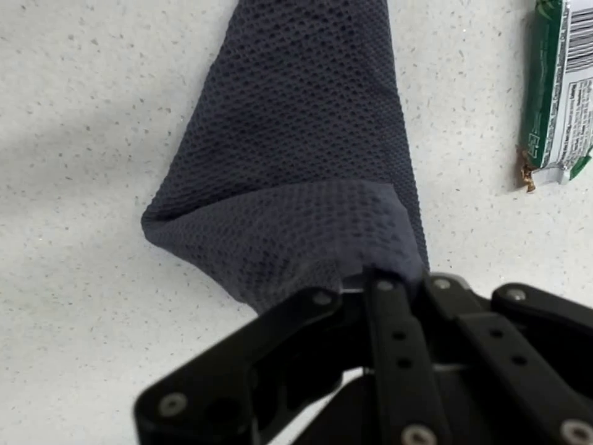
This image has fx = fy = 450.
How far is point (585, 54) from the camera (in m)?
0.246
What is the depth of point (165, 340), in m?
0.365
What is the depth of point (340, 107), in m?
0.262
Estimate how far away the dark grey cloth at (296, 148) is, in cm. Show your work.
True size: about 14.8 cm
Edge pixels: (168, 169), (405, 131)
Apparent size = sqrt((405 - 168)^2 + (169 - 131)^2) = 240 px
Depth = focal length * true size / apparent size = 450 * 14.8 / 240 = 27.8 cm
